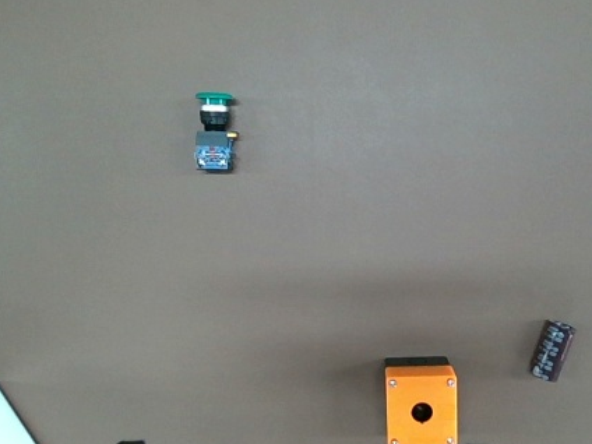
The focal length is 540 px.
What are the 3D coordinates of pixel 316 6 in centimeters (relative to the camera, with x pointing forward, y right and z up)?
(57.5, 2.2, 22.2)

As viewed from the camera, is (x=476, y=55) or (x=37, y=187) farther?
(x=37, y=187)

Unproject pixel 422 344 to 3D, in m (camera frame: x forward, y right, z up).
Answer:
(0.589, 0.142, -0.137)

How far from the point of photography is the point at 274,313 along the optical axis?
60.8cm

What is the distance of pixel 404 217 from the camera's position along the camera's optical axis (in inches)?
22.86

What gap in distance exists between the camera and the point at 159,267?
621mm

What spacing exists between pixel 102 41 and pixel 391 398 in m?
0.484

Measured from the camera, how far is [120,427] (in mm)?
644

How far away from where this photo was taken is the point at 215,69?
0.594 m

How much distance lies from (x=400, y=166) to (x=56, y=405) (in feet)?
1.603

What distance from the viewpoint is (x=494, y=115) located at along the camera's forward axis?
56.0 centimetres

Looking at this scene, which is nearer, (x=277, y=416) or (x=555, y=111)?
(x=555, y=111)

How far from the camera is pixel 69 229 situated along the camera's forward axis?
2.071 feet

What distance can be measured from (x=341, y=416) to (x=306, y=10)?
1.466 ft

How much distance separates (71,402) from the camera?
649 millimetres

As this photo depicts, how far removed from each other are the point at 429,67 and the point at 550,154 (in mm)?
158

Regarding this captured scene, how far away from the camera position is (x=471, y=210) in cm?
57.1

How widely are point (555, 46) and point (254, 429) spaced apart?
1.752 feet

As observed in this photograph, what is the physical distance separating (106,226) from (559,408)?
551 millimetres

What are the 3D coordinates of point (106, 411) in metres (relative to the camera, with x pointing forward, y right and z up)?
(0.645, -0.223, -0.224)

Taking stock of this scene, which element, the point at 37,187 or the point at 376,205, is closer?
the point at 376,205
